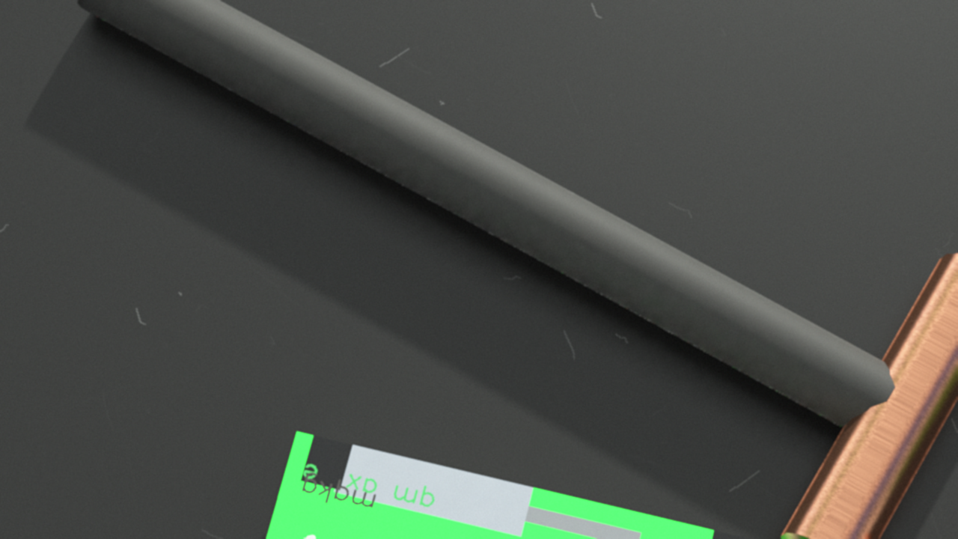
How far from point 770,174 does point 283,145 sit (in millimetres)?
165

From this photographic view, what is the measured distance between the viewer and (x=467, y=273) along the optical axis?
33.77 inches

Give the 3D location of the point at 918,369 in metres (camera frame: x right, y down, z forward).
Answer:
(0.139, 0.032, 0.818)

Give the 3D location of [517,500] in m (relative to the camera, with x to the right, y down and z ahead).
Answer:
(0.012, 0.073, 0.811)

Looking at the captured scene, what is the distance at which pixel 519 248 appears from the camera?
0.850 meters

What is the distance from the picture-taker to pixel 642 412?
839 mm

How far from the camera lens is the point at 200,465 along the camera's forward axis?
0.831 metres

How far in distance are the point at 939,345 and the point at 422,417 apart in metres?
0.167

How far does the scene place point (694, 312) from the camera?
828 mm

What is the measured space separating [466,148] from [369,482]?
0.381ft

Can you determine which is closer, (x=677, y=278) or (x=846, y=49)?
(x=677, y=278)

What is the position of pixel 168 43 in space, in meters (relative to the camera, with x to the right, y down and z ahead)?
(-0.105, -0.076, 0.869)

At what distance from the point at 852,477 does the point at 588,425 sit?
3.49 inches

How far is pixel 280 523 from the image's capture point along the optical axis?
2.651ft

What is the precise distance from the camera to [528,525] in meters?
0.808

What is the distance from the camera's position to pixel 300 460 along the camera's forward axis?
2.677 ft

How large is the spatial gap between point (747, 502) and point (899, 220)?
113mm

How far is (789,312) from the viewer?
0.831 meters

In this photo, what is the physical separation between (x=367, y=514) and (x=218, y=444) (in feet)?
0.193

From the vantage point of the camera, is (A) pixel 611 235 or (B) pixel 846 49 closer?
(A) pixel 611 235
